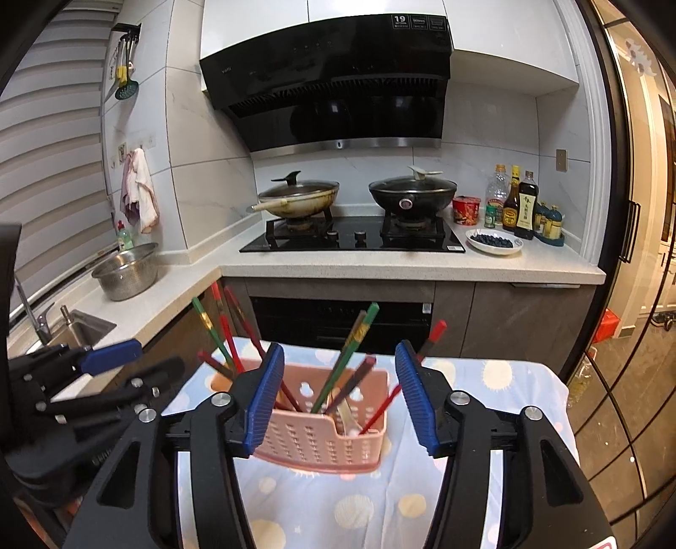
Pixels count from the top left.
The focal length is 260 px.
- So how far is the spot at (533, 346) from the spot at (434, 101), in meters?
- 0.978 metres
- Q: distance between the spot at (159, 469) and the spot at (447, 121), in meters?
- 1.302 metres
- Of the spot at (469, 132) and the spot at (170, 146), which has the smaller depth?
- The spot at (170, 146)
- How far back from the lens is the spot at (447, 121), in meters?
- 0.941 metres
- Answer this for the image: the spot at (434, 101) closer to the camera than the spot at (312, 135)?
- Yes
